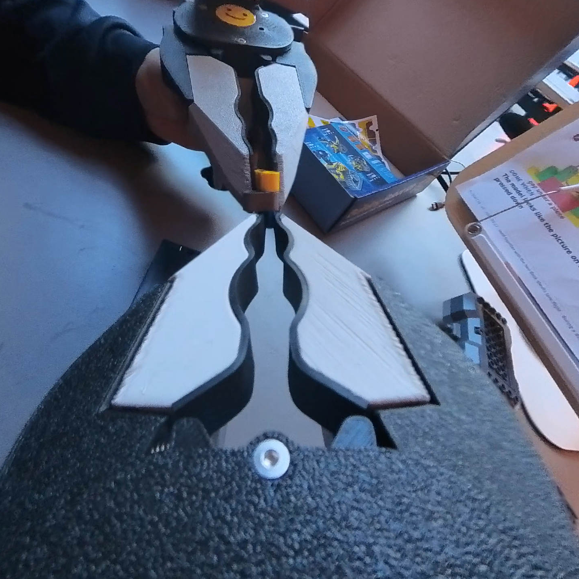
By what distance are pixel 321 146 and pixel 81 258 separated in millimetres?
316

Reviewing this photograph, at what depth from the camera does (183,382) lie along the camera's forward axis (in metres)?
0.069

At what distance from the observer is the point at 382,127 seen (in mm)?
465

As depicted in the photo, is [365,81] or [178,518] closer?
[178,518]

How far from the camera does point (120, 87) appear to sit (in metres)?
0.235

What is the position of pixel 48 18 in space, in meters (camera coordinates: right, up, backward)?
(-0.184, 0.206, -0.213)

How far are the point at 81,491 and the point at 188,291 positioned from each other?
1.98 inches

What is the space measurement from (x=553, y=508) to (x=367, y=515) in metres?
0.030

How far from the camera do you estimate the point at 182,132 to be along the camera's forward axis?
23.5 centimetres

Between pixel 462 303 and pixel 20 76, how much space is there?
0.421 metres

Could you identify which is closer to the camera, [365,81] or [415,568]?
[415,568]

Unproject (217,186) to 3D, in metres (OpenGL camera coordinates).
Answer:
(-0.046, 0.065, -0.194)

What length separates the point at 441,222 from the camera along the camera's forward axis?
0.454 meters

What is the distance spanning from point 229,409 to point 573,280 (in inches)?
12.69

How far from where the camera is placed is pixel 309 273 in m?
0.100

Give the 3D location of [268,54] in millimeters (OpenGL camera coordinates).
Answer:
(-13, 145, -182)

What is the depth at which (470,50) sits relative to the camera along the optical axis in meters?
0.409

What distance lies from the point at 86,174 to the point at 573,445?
48.8 cm

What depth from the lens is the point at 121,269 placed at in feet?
0.733

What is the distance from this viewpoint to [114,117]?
0.250 meters

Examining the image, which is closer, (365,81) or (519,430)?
(519,430)
